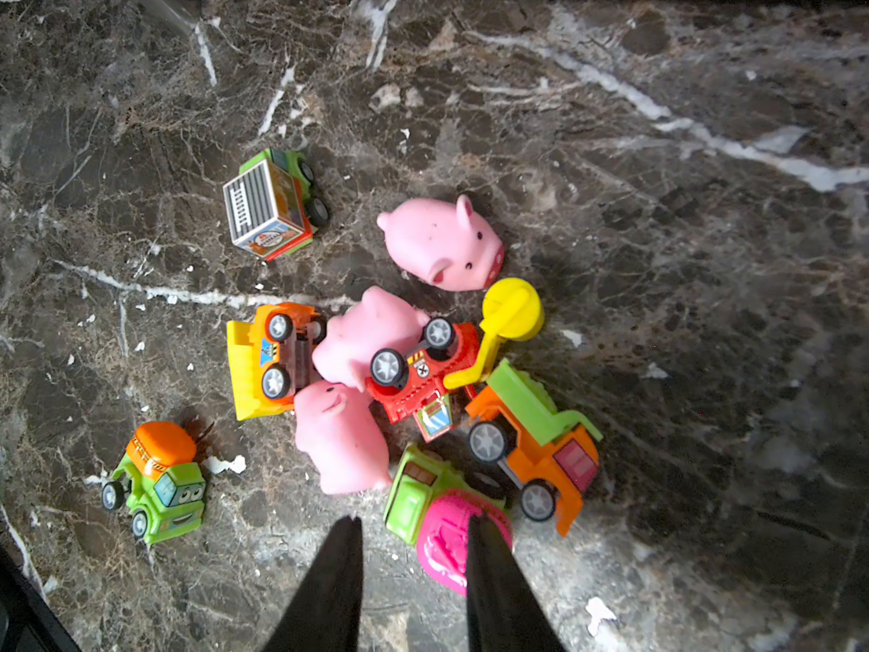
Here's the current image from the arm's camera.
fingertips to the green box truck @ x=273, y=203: Left by 6cm / up by 4cm / forward by 11cm
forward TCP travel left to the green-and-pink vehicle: 3cm
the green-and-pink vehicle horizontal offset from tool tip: Right by 1cm
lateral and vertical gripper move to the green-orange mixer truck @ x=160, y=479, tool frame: Left by 12cm / down by 7cm
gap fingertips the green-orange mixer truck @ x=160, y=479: 16cm
